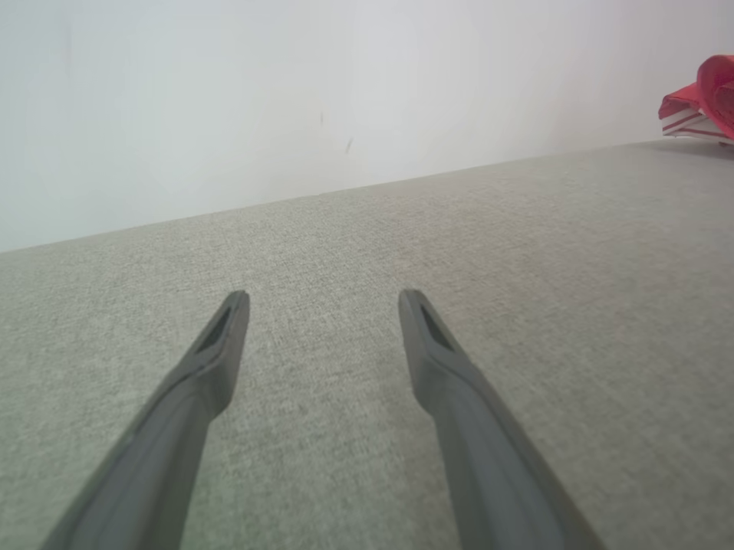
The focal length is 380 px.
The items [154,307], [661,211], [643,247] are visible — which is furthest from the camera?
[661,211]

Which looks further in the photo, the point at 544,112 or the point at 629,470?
the point at 544,112

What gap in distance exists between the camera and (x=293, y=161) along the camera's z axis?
1.498 feet

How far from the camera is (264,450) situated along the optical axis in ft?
0.32

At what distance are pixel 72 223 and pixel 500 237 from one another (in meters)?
0.43

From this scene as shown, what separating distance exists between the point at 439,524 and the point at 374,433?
0.086 feet

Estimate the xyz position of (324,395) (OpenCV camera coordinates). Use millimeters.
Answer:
(-13, 37, 111)

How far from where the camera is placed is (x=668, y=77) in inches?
25.83

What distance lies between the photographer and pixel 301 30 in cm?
39.7

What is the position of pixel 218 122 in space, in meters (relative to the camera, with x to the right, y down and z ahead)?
(-0.163, -0.170, 0.401)

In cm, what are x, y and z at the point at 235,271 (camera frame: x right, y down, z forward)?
(-6.3, -0.2, 17.4)

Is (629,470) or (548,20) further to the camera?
(548,20)

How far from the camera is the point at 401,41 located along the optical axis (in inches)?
17.63

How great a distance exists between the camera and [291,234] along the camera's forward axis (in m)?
0.21

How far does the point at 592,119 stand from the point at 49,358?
74.3 cm

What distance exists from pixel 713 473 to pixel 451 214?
161mm

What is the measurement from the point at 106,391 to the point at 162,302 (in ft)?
0.16

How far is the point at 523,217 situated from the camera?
22.0 centimetres

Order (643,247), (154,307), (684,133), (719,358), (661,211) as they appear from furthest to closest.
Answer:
(684,133), (661,211), (643,247), (154,307), (719,358)

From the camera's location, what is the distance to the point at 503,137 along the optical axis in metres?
0.57

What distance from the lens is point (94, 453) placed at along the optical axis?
9.2 cm

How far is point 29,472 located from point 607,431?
158 mm

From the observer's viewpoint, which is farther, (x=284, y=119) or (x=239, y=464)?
(x=284, y=119)
